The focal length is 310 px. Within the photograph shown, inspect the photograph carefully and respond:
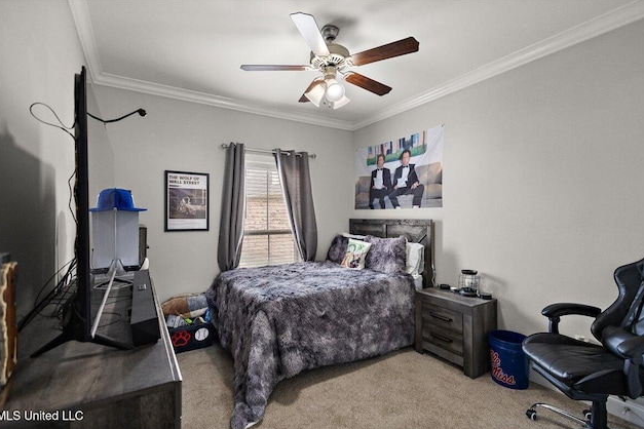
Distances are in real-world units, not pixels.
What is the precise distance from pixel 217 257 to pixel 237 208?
0.62 meters

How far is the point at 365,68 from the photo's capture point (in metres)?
2.90

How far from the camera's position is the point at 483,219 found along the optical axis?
296cm

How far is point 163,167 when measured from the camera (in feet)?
11.0

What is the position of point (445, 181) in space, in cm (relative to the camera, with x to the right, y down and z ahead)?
(133, -36, 333)

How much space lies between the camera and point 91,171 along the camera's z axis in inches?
81.2

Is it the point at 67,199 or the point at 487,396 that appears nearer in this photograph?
the point at 67,199

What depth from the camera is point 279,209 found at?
13.6 feet

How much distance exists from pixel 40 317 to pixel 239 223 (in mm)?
2690

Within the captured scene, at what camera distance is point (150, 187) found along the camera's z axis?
3.29 meters

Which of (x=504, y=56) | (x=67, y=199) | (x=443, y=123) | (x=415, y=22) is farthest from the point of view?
(x=443, y=123)

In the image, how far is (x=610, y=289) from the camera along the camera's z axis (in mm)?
2156

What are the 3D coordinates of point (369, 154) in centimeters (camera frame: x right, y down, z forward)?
(67, -85, 435)

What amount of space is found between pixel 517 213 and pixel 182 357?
3.33 metres

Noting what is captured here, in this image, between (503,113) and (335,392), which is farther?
(503,113)

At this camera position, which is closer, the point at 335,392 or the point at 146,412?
the point at 146,412

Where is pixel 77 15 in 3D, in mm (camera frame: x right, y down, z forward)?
(-1624, -1320, 2052)

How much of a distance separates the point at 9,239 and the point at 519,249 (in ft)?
10.5

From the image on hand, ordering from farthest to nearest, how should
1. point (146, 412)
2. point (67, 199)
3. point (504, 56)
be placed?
point (504, 56) → point (67, 199) → point (146, 412)

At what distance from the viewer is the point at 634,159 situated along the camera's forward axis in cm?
208

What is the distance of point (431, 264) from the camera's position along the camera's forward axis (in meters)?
3.43

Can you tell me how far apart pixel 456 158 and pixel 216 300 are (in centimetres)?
296

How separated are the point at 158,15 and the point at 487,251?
331 centimetres
